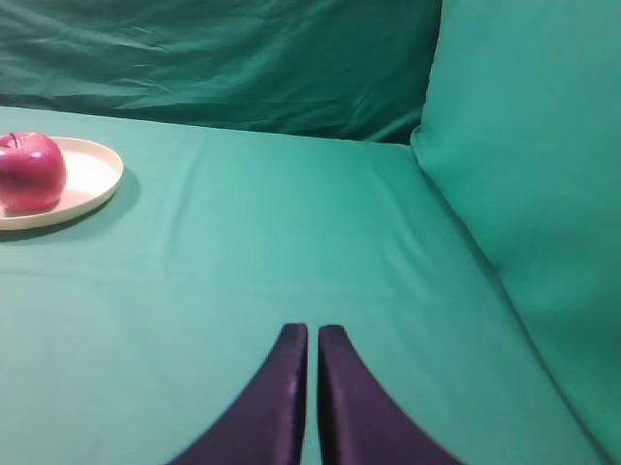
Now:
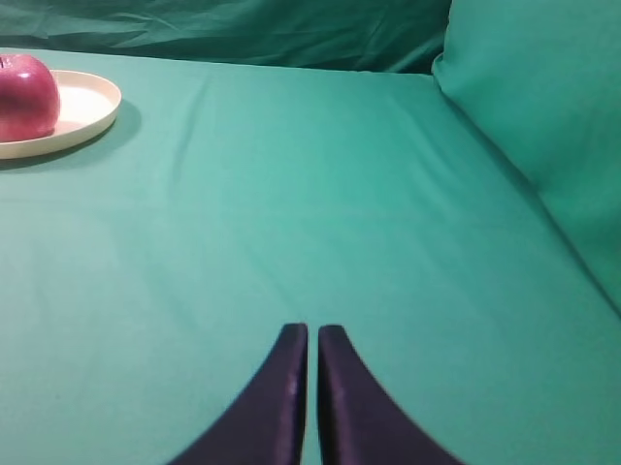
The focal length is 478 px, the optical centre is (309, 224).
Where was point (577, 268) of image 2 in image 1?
[529, 352]
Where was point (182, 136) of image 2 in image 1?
[179, 206]
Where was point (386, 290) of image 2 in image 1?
hidden
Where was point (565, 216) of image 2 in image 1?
[520, 301]
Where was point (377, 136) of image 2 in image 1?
[358, 210]
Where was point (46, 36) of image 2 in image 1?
[52, 96]
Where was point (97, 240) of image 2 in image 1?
[99, 316]
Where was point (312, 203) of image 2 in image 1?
[296, 280]
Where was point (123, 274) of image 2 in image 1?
[123, 352]
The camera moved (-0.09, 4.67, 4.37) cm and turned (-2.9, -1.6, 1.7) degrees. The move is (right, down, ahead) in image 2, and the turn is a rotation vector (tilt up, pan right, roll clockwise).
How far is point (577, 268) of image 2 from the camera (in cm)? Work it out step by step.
In image 1: (529, 352)
Lens distortion: small
With the camera's turn undone = (529, 352) rotated by (2.9, 1.6, -1.7) degrees = (546, 321)
Shift in y = 321 - 268 = 53 px
Pixels from centre = 321 - 224 = 97 px
Depth = (focal length * move down - pixels from centre * move ahead) / shift = (478 * 4.67 - 97 * 4.37) / 53 = (2232.26 - 423.89) / 53 = 1808.37 / 53 = 34.1 cm
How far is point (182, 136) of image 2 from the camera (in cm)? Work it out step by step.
In image 1: (179, 206)
Lens distortion: small
With the camera's turn undone = (179, 206) rotated by (2.9, 1.6, -1.7) degrees = (192, 186)
Shift in y = 186 - 136 = 50 px
Pixels from centre = 186 - 224 = -38 px
Depth = (focal length * move down - pixels from centre * move ahead) / shift = (478 * 4.67 - (-38) * 4.37) / 50 = (2232.26 - (-166.06)) / 50 = 2398.32 / 50 = 48.0 cm
